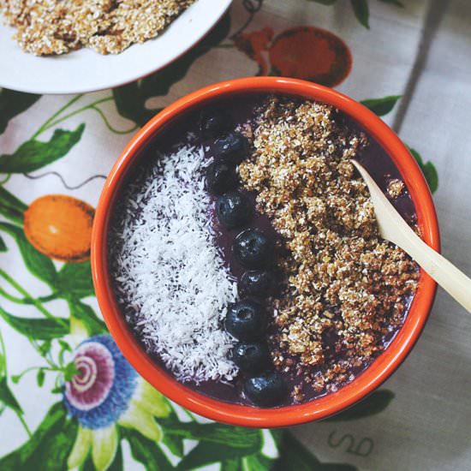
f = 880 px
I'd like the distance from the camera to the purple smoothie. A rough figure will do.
33 cm

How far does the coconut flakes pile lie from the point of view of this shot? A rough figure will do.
34 cm

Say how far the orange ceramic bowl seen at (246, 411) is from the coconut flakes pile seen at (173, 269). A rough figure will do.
6 cm

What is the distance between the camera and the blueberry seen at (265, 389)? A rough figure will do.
33 cm

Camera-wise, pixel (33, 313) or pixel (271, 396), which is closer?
pixel (271, 396)

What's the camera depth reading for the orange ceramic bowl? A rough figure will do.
34 cm

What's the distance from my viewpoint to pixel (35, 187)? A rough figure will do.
39 cm

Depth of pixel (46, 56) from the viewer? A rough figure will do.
36 cm

